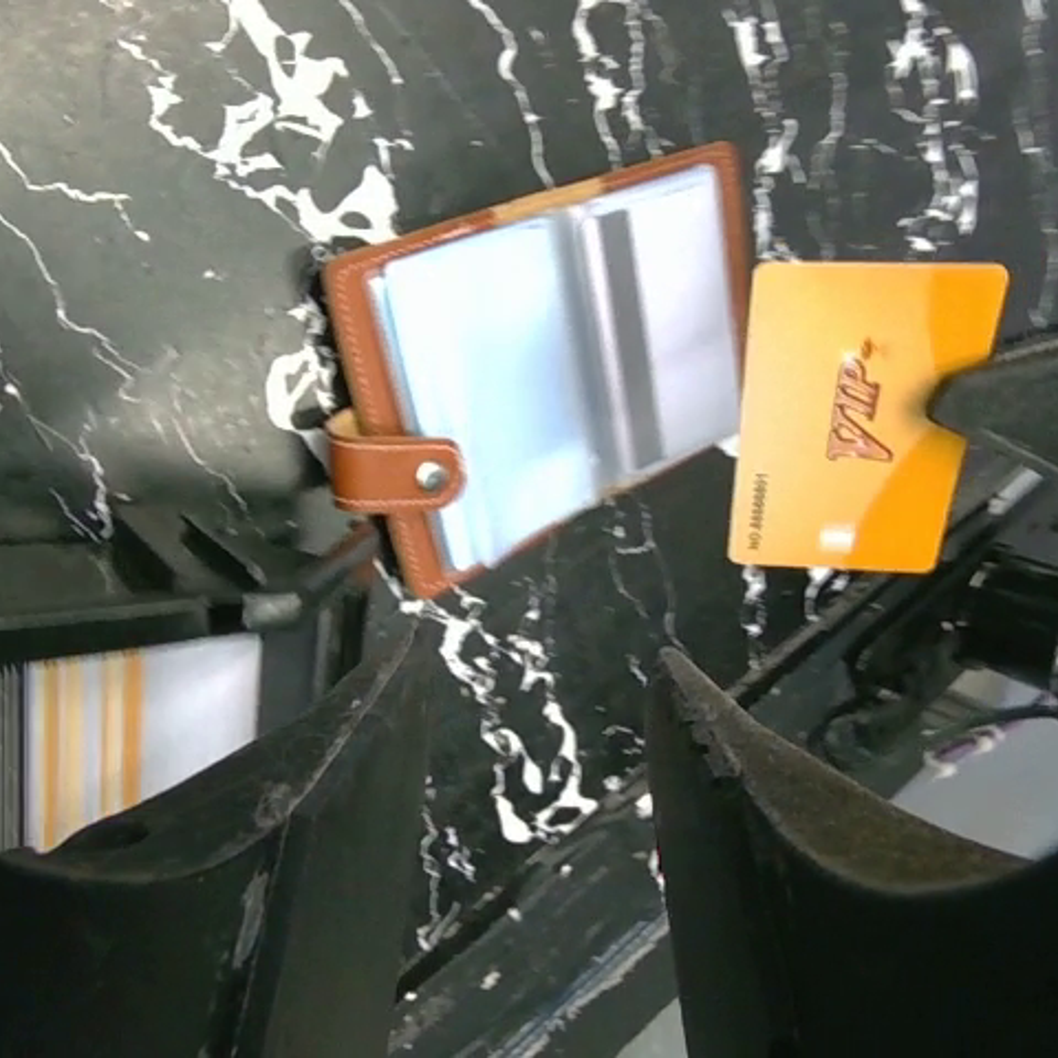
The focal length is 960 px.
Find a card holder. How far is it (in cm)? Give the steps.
Position in the image: (541, 320)
Endpoints: (497, 208), (590, 505)
Span in pixels = √((590 - 497)² + (505 - 208)²) = 311 px
True span ≈ 9.9 cm
Depth = focal length · true span / span in pixels = 960 · 9.9 / 311 = 30.6 cm
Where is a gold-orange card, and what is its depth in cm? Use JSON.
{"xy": [865, 331], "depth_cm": 21.2}
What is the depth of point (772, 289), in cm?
20.8
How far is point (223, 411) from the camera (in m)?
0.251
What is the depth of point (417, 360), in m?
0.264
